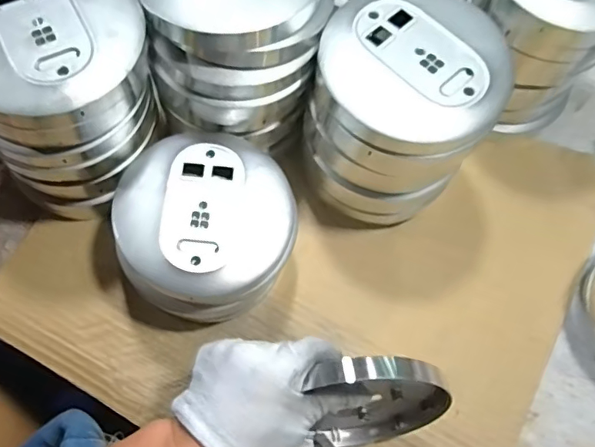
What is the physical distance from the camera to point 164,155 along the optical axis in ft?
1.297

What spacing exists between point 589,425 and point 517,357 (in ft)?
0.248

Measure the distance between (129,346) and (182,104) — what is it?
20.7cm

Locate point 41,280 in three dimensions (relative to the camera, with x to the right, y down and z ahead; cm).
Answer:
(-22.6, 5.0, 42.3)

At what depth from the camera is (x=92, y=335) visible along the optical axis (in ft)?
1.359

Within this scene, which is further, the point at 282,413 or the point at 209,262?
the point at 209,262

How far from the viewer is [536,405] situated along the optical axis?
1.441 feet

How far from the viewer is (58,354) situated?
16.09 inches

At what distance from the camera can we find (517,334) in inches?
18.03

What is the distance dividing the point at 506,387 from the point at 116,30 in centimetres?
41.1

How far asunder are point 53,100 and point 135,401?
23.8cm

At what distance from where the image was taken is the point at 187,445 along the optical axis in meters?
0.290

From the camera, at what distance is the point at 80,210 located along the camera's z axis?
0.438 meters

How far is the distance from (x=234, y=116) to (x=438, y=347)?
256 mm

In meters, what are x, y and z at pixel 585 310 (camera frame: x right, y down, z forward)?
(0.245, 0.079, 0.470)

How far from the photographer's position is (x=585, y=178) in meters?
0.528

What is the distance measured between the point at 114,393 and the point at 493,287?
33.8 centimetres

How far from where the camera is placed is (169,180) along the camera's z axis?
386mm

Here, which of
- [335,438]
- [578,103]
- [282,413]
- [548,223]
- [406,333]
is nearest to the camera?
[282,413]

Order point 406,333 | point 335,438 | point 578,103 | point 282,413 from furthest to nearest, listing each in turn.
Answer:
point 578,103 → point 406,333 → point 335,438 → point 282,413

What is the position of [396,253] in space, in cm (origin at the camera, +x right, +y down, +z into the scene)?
(8.5, 2.9, 47.2)

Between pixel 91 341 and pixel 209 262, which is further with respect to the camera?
pixel 91 341

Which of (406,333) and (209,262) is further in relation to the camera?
(406,333)
